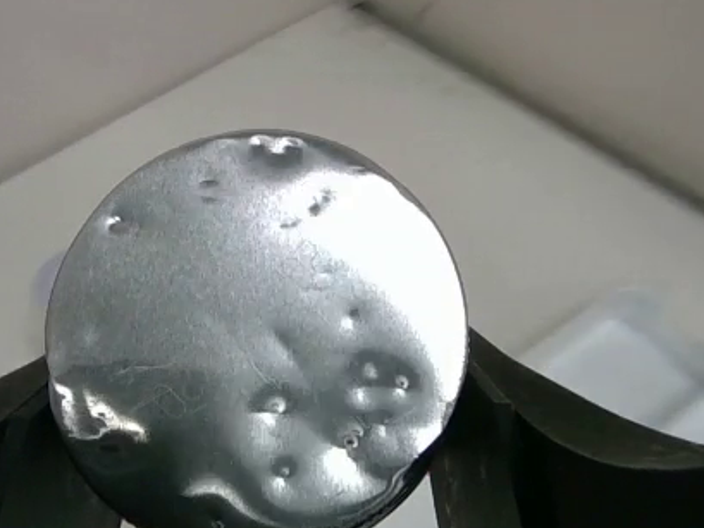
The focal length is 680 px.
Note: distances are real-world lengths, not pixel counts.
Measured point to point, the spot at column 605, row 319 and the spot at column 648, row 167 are 0.165 metres apart.
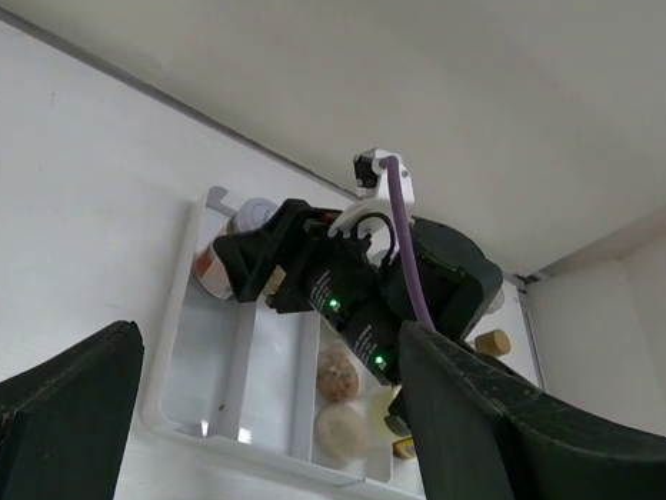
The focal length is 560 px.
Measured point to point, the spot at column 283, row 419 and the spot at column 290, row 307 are 0.151 metres apart.
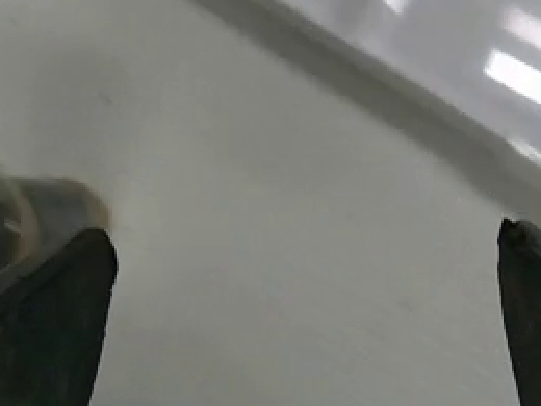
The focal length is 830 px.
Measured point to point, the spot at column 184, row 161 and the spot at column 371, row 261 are 0.077 metres apart.
